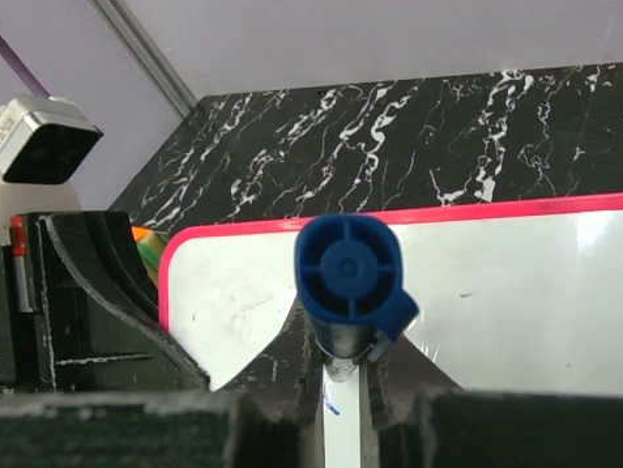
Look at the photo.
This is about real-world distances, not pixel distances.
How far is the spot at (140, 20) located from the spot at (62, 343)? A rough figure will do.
They're about 0.64 metres apart.
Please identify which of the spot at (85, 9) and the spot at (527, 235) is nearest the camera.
It looks like the spot at (527, 235) is nearer.
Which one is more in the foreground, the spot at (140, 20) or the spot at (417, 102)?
The spot at (417, 102).
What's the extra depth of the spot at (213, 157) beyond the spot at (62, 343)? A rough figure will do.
0.44 metres more distance.
